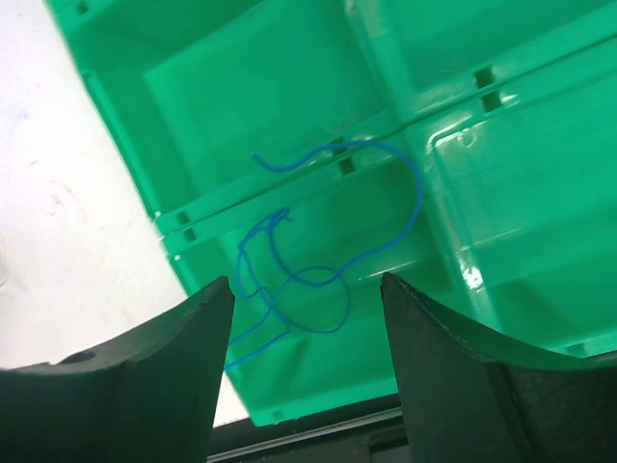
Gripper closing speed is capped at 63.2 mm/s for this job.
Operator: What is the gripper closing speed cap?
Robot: The gripper closing speed is capped at 63.2 mm/s.
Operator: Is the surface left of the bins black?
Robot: No, the surface to the left of the bins is white.
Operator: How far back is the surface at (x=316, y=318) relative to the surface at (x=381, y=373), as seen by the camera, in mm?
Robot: 77
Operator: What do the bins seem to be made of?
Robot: Glossy plastic
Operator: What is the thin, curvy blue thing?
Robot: A cable or cord
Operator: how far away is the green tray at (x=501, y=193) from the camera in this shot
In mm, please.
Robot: 224
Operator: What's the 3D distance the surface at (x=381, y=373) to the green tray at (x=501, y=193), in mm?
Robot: 128
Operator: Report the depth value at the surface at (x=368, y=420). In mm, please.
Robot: 295
